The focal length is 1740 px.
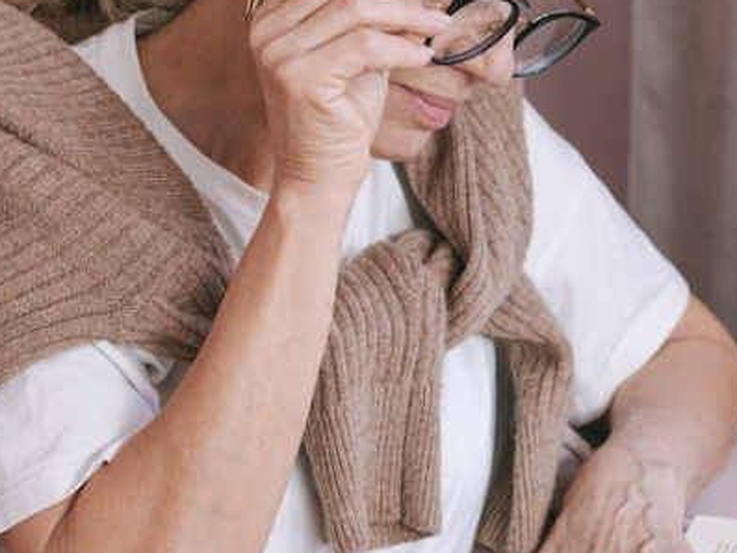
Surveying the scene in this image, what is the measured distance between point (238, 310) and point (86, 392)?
115 millimetres

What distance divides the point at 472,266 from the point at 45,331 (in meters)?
0.38

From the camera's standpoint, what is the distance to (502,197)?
1.44 meters

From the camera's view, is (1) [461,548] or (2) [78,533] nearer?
(2) [78,533]

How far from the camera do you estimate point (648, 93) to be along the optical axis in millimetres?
2100

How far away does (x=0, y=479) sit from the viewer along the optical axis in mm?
1144

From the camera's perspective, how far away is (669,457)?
4.81ft

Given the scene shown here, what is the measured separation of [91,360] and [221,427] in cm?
11

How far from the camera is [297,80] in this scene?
3.75 ft

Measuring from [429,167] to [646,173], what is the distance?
74 cm

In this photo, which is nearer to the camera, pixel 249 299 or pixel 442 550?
pixel 249 299

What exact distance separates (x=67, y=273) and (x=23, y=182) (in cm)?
7

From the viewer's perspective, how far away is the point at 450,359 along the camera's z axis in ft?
4.71

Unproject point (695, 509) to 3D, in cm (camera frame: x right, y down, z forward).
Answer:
(28, 20, 150)

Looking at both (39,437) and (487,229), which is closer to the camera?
(39,437)

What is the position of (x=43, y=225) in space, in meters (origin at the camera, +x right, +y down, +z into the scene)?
(-0.22, -0.04, 1.19)

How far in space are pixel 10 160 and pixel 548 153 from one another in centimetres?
56

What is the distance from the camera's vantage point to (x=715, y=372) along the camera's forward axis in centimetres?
159

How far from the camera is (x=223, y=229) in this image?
136 centimetres

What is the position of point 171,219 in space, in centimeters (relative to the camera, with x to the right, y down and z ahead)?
(-14, -4, 127)

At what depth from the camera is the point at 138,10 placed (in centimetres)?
145
